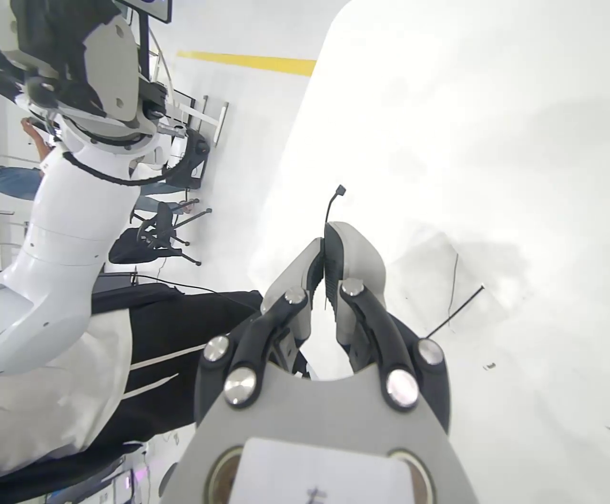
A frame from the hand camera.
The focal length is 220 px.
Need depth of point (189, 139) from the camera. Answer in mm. 2383
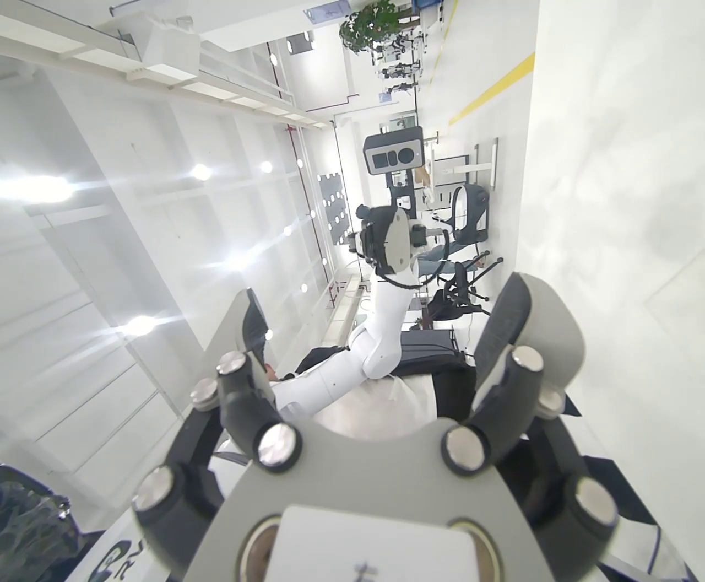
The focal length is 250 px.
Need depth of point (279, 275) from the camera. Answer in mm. 5600
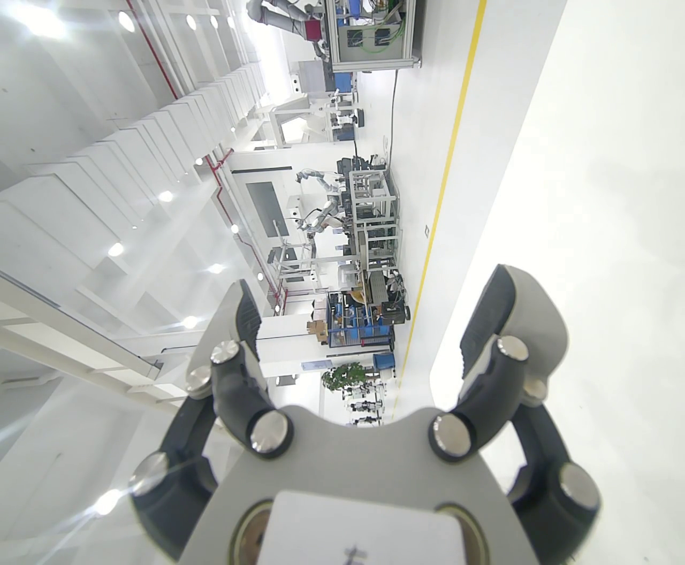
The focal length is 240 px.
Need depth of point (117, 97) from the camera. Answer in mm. 3797
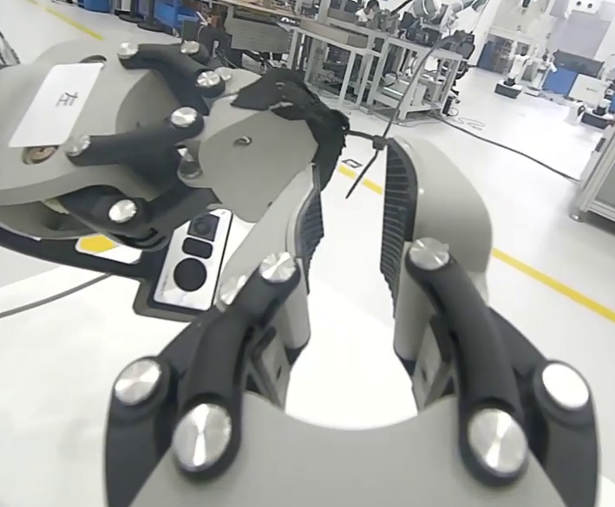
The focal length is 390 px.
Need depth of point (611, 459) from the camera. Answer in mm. 1237
